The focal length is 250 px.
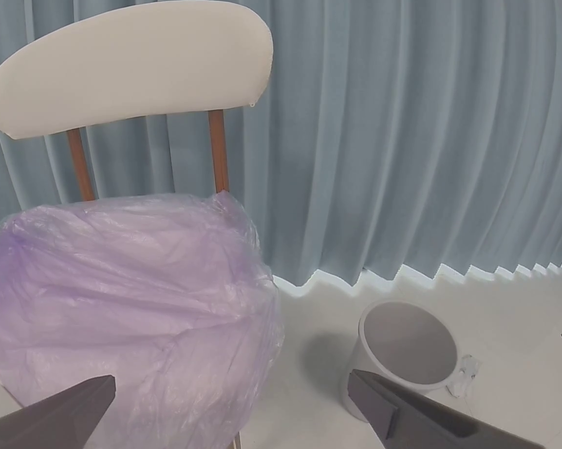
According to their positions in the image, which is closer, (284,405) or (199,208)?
(199,208)

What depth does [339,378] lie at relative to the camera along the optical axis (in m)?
0.611

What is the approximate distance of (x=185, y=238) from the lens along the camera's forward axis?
12.74 inches

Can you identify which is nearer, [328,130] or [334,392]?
[334,392]

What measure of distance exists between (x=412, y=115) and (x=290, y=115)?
37.8cm

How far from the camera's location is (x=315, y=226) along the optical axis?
80.7 cm

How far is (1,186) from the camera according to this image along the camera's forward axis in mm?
504

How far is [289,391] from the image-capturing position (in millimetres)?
562

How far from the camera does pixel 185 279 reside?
9.91 inches

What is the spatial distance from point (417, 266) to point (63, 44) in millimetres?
1239

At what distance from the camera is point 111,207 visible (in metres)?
0.324

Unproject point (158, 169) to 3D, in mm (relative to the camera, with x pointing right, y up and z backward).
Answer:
(-313, 152, -602)

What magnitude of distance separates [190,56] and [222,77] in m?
0.058

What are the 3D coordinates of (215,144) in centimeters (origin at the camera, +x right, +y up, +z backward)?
(-12.0, 15.5, -46.0)

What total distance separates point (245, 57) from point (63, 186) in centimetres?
63.0

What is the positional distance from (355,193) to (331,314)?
0.397 m

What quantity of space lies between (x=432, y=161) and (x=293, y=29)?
1.754 ft

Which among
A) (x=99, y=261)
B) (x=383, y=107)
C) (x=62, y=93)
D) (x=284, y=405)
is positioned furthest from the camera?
(x=383, y=107)

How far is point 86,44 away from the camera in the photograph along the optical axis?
10.34 inches

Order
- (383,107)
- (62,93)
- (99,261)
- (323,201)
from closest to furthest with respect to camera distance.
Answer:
(99,261)
(62,93)
(383,107)
(323,201)

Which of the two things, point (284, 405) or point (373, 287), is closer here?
point (284, 405)

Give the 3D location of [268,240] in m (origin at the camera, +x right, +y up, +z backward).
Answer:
(-0.043, -0.054, -0.869)

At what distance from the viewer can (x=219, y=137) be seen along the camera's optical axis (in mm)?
457
